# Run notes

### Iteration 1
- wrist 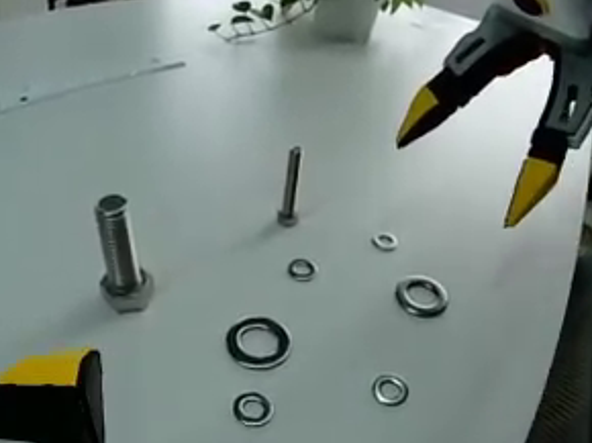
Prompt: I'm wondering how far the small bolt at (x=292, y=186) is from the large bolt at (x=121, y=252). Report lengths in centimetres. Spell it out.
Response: fourteen centimetres

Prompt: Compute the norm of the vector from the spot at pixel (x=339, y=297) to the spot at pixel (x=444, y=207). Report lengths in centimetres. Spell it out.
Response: sixteen centimetres


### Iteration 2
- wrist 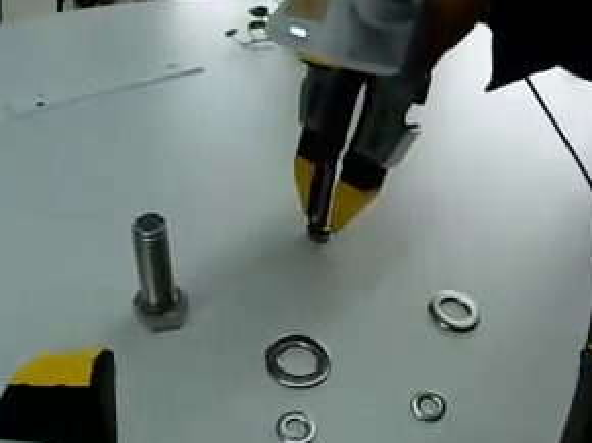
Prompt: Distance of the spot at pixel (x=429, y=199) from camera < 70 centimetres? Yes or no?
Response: yes

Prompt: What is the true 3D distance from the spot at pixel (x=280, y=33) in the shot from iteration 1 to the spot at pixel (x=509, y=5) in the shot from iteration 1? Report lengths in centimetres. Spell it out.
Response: seventy centimetres

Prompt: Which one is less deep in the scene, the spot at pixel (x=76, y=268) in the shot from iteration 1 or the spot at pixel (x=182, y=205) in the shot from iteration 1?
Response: the spot at pixel (x=76, y=268) in the shot from iteration 1


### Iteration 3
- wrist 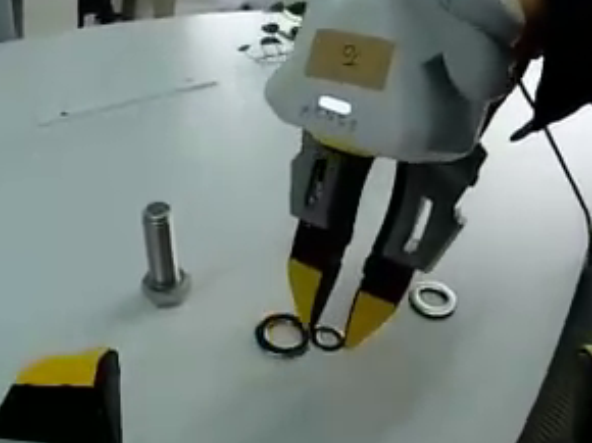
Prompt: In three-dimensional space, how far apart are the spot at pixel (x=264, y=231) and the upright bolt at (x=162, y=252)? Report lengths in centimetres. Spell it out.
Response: eleven centimetres

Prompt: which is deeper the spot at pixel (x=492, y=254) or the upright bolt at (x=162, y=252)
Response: the spot at pixel (x=492, y=254)

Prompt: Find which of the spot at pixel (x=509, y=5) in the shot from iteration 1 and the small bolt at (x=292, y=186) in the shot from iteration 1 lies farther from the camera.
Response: the small bolt at (x=292, y=186) in the shot from iteration 1

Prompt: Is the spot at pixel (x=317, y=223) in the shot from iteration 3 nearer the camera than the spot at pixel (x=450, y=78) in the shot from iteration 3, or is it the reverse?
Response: the spot at pixel (x=450, y=78) in the shot from iteration 3

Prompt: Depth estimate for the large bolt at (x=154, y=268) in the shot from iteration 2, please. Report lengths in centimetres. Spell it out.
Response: twenty-two centimetres

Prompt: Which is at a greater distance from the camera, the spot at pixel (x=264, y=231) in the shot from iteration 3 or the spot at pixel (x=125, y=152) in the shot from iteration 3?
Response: the spot at pixel (x=125, y=152) in the shot from iteration 3

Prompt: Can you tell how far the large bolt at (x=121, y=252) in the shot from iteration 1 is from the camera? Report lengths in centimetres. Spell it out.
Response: twenty-two centimetres

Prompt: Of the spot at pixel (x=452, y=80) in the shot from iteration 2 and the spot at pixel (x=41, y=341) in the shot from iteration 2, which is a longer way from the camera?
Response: the spot at pixel (x=452, y=80) in the shot from iteration 2

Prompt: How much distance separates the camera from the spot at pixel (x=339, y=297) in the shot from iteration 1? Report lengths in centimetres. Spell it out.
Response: twenty-seven centimetres

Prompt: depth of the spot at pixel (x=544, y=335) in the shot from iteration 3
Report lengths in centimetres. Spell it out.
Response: twenty-eight centimetres

